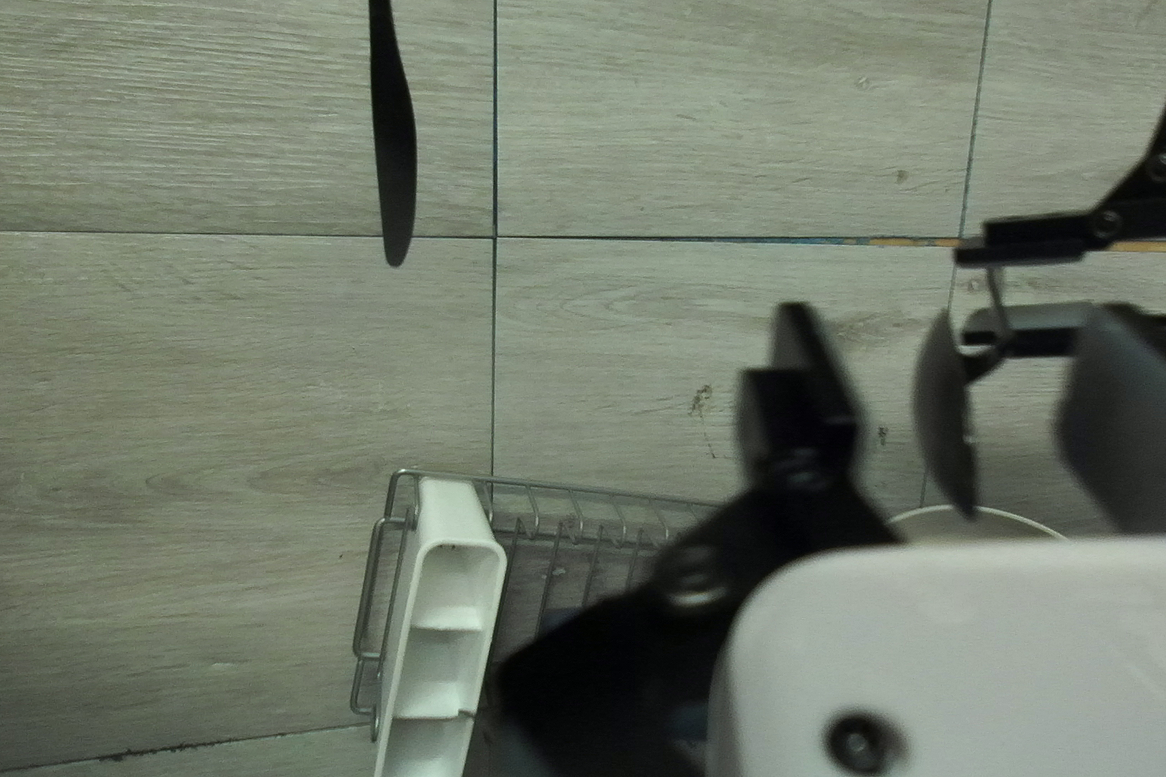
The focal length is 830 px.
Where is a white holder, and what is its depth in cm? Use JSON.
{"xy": [451, 572], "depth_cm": 41.8}
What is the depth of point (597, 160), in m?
0.477
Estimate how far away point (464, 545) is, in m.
0.408
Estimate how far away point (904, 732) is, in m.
0.067
